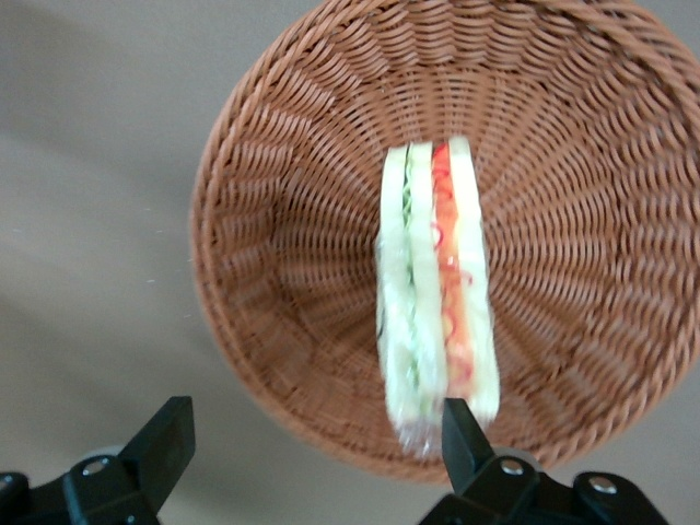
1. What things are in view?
A wrapped sandwich, a round wicker basket, a grey surface and two black gripper fingers are in view.
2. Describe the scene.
A wrapped sandwich with white bread and green and red fillings lies in a round, reddish-brown wicker basket. The basket rests on a plain grey surface. Two black gripper fingers reach in from the bottom edge of the photo.
3. Estimate the true distance between the surface at column 526, row 490 and the round reddish-brown wicker basket near column 295, row 252. [centimetres]
20.8 cm.
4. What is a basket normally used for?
It is used for holding, storing or carrying things.
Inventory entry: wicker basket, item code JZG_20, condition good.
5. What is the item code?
JZG_20
6. Range to the sandwich near column 438, row 295? [centimetres]
19.1 cm.
